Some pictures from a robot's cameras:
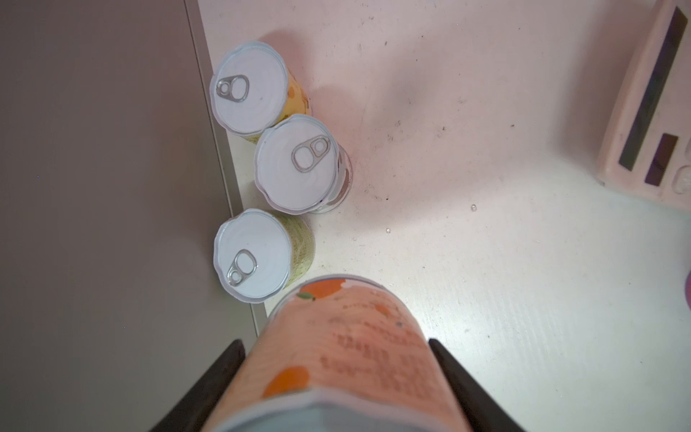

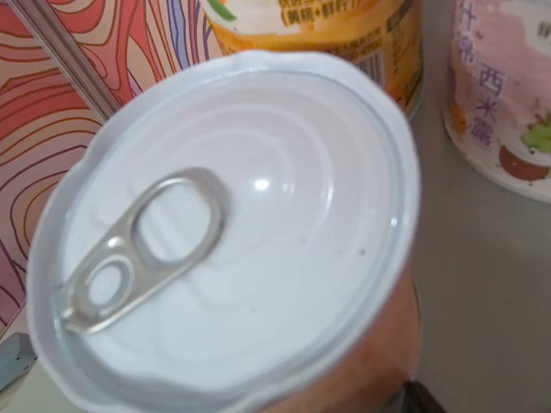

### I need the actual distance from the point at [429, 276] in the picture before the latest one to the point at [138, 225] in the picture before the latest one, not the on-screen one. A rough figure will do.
Roughly 24 centimeters in a straight line.

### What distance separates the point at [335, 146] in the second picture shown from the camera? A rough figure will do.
The camera is 8 centimeters from the point at [335, 146] in the second picture shown.

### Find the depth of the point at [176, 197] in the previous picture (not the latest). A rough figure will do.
It's roughly 20 centimeters from the lens.

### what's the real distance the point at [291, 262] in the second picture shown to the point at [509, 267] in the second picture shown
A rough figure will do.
Looks like 8 centimeters.

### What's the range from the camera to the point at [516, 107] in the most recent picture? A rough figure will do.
I'd estimate 10 centimeters.

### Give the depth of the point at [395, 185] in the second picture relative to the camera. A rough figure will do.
The camera is 7 centimeters from the point at [395, 185] in the second picture.

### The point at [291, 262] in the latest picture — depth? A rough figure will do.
7 centimeters, roughly.

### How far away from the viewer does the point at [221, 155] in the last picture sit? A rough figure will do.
About 8 centimeters.

